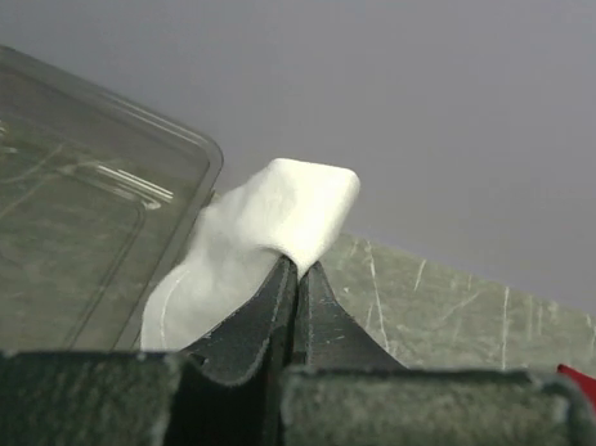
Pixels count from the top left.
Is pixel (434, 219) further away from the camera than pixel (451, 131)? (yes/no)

Yes

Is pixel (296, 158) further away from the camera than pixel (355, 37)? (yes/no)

Yes

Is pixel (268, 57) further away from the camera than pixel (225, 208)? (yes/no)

Yes

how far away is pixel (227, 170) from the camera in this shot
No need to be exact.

66 centimetres

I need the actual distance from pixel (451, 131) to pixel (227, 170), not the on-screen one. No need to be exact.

28 centimetres

